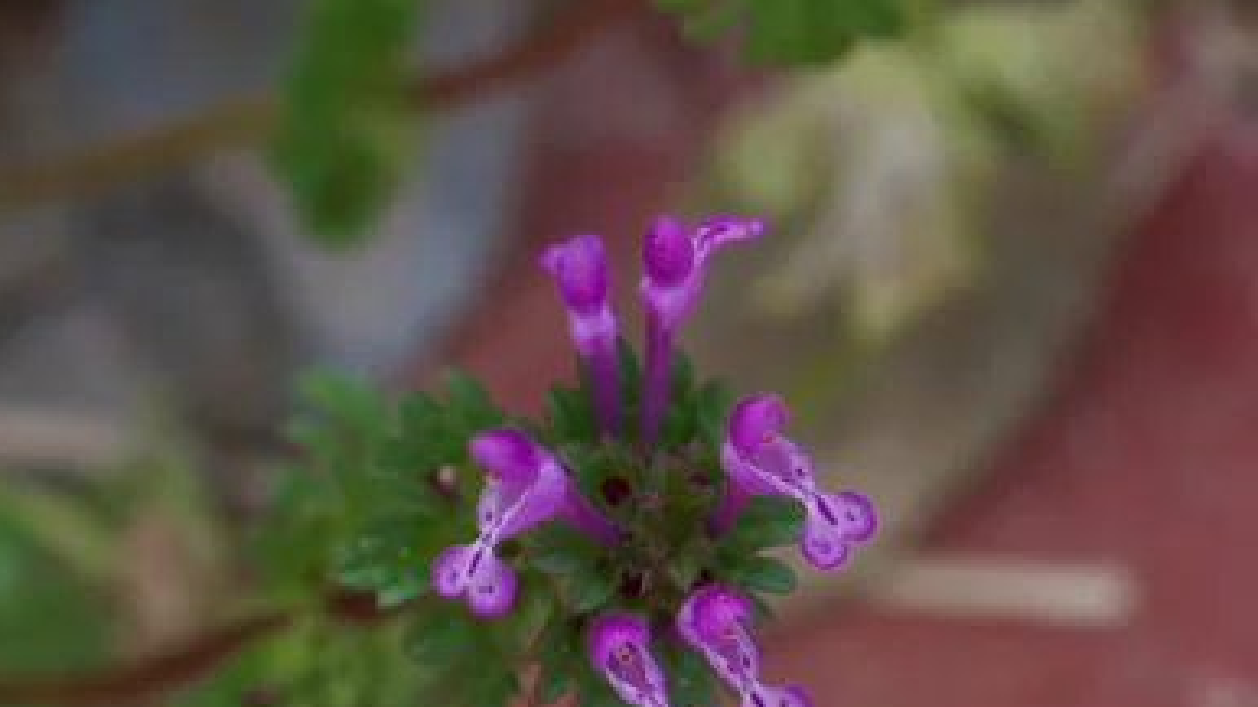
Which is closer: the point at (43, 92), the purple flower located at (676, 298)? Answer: purple flower located at (676, 298)
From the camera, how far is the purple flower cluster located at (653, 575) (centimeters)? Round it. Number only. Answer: 17
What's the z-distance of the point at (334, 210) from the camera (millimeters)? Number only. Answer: 249
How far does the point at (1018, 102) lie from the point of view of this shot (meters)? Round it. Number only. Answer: 0.28
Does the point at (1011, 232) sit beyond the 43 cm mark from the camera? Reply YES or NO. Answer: NO.
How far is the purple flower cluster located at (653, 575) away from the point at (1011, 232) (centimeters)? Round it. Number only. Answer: 13
